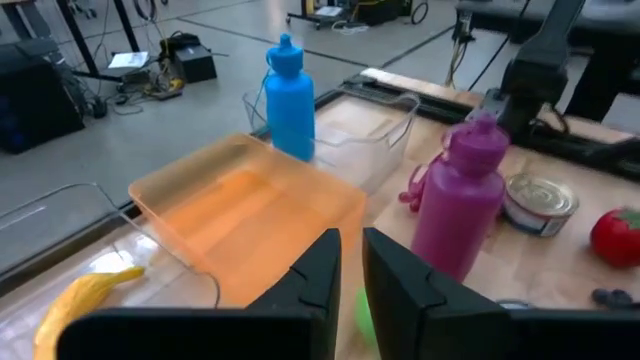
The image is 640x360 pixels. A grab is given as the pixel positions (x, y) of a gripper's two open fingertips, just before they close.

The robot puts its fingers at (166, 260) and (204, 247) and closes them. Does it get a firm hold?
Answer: No

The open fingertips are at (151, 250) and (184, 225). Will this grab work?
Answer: Yes

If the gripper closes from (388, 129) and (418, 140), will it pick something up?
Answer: Yes

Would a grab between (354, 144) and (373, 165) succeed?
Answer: No

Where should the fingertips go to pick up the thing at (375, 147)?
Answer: [[382, 133], [410, 150]]

